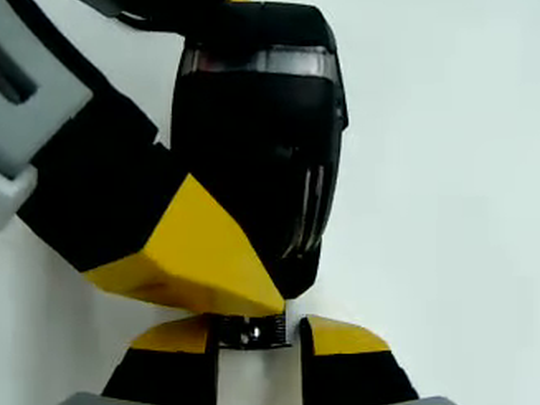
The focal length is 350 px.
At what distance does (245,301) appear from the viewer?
76mm

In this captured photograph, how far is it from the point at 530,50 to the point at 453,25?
0.083 metres

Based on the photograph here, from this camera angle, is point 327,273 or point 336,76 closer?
point 336,76

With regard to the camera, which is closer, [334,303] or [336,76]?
[336,76]

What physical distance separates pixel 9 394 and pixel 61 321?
49 millimetres

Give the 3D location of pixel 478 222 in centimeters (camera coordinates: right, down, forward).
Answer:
(10.1, 1.3, 15.0)

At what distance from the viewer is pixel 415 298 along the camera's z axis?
0.443 ft

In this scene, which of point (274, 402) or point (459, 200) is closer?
point (274, 402)

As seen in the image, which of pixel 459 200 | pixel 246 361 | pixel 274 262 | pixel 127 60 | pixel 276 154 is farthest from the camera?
pixel 127 60

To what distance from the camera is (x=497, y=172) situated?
0.533 feet

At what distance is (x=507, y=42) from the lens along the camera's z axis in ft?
0.713

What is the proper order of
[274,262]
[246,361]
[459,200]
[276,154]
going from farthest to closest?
[459,200]
[246,361]
[274,262]
[276,154]

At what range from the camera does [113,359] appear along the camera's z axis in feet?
0.393

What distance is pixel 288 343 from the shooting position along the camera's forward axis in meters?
0.127

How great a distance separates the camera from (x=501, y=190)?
0.158 metres

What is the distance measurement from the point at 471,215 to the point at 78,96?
167mm

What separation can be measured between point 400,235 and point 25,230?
0.572 ft

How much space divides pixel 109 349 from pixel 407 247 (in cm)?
13.1

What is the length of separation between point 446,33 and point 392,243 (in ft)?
0.570

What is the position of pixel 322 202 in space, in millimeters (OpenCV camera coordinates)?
(13, 0, 85)

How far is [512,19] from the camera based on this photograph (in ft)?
0.775

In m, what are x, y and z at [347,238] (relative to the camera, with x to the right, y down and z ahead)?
(0.033, 0.016, 0.146)

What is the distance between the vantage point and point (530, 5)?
25.6 centimetres
